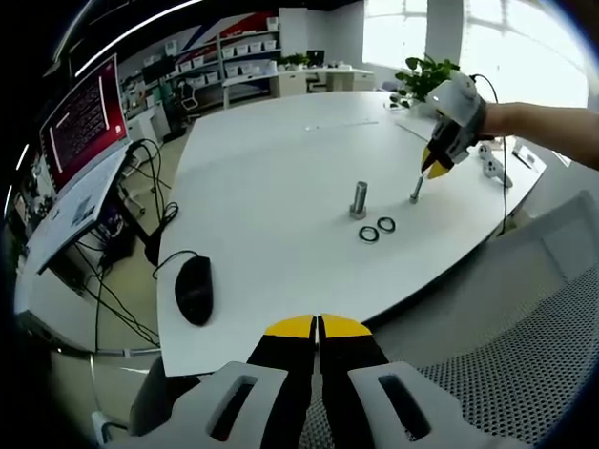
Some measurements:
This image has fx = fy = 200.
Prompt: I need to know which of the surface at (320, 189) and the surface at (325, 74) is farther from the camera. Tell me briefly.
Response: The surface at (325, 74), it's more distant.

Prompt: At what distance from the camera does the surface at (278, 66) appear? In inches, please. Tell me briefly.
Response: 106.1 in.

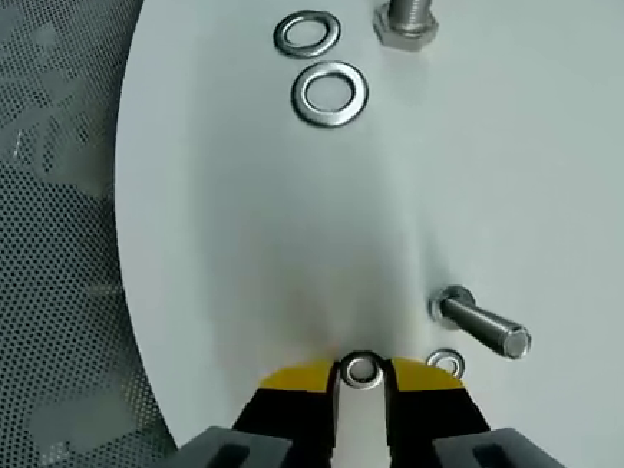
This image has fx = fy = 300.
Prompt: At what distance from the camera does the surface at (570, 351) appear? In inches, please. Tell me briefly.
Response: 4.4 in.

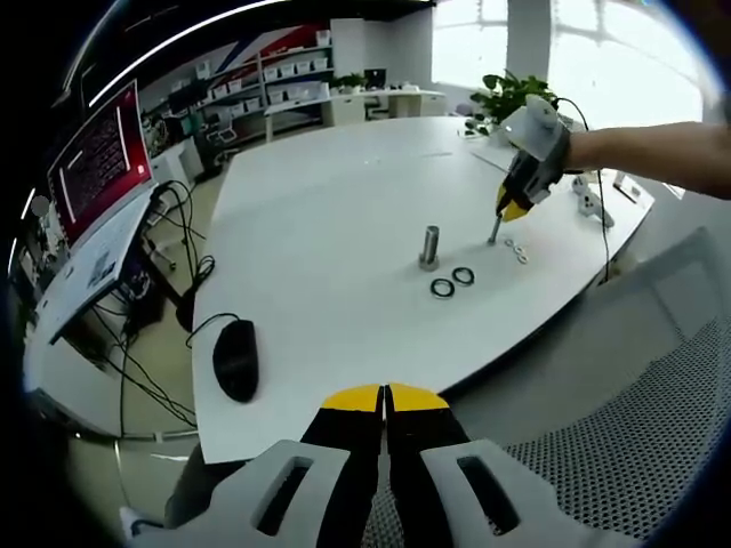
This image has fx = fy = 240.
Prompt: At what distance from the camera does the surface at (302, 368) appear? In inches, please. Tell me briefly.
Response: 10.5 in.

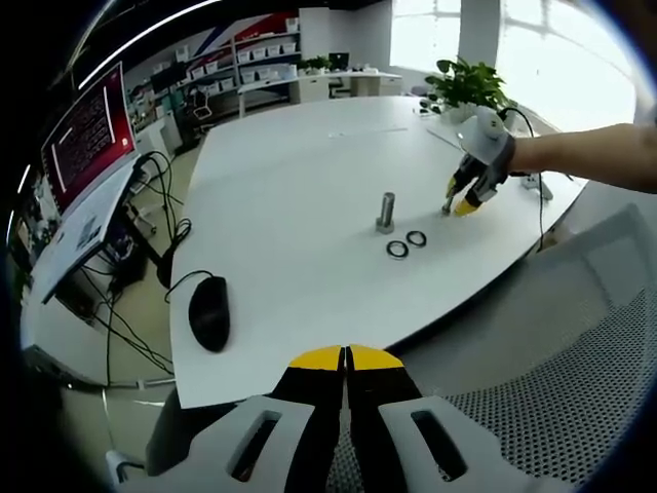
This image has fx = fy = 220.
Prompt: At what distance from the camera does the surface at (454, 327) appear? In inches, please. Tell me briefly.
Response: 10.4 in.

